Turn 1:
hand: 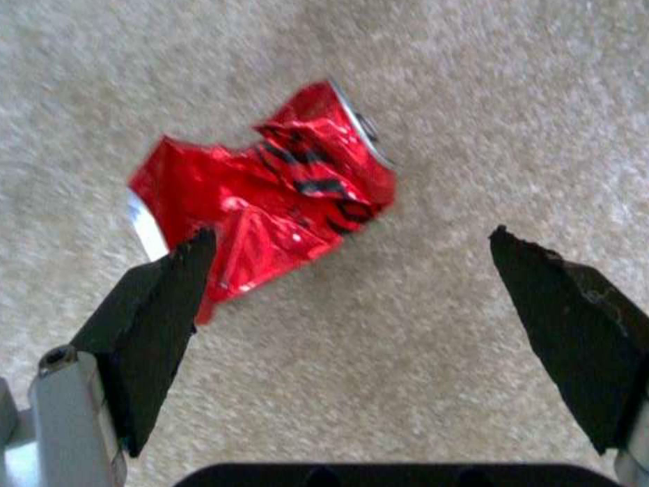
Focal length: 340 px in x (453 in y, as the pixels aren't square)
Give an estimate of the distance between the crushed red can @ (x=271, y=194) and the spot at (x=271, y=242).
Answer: 1.8 centimeters
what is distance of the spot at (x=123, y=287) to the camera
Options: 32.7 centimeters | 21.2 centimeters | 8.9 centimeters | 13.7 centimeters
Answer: 8.9 centimeters
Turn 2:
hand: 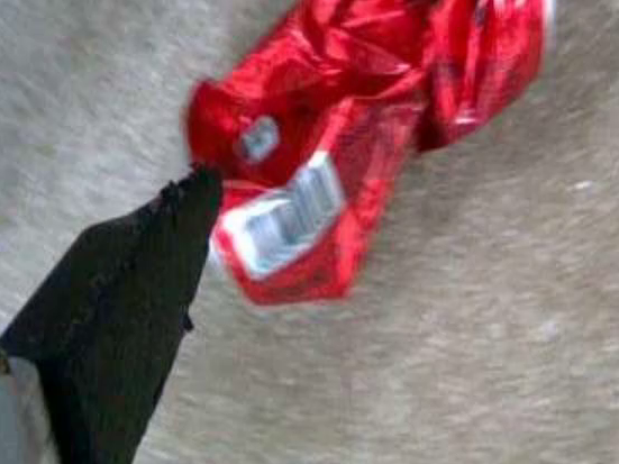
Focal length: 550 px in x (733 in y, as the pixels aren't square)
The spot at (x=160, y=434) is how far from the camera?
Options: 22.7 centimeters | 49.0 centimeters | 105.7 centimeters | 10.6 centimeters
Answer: 22.7 centimeters
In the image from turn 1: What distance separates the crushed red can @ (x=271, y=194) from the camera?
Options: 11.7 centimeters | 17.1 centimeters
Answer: 17.1 centimeters
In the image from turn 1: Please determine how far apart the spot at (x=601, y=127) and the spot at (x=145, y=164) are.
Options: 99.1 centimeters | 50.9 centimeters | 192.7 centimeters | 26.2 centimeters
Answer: 26.2 centimeters
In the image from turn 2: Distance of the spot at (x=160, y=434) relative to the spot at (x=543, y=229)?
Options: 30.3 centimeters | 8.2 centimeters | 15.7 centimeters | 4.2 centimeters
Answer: 15.7 centimeters
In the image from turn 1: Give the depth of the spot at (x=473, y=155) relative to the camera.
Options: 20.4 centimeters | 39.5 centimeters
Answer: 20.4 centimeters
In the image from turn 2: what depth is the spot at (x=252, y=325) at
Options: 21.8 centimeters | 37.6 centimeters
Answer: 21.8 centimeters
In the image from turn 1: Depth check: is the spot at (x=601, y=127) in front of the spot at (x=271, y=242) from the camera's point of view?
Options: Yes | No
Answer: No
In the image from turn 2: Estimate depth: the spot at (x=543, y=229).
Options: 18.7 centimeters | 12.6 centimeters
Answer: 18.7 centimeters
